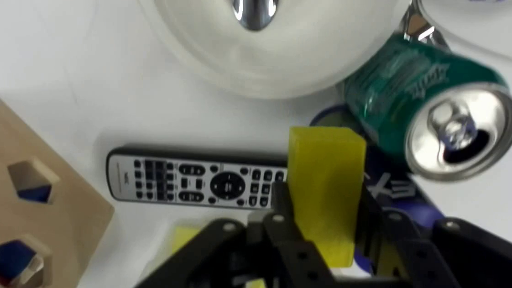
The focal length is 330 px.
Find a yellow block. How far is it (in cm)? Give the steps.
Pixel: (326, 147)
Edges: (290, 194), (359, 198)
Apparent size = √((359 − 290)² + (198 − 194)²) = 69 px
True size ≈ 3.0 cm
Distance from the camera = focal length × true size ÷ apparent size = 330 × 3.0 ÷ 69 = 14.3 cm
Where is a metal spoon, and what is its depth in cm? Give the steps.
Pixel: (255, 21)
Edges: (235, 15), (273, 15)
Apparent size = 273 − 235 = 38 px
True size ≈ 2.5 cm
Distance from the camera = focal length × true size ÷ apparent size = 330 × 2.5 ÷ 38 = 21.7 cm
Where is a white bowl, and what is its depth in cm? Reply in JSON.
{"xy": [281, 62], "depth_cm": 22.2}
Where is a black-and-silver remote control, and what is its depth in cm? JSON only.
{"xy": [166, 177], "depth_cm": 27.3}
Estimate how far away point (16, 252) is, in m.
0.232
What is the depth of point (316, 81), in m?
0.191
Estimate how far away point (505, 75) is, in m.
0.256
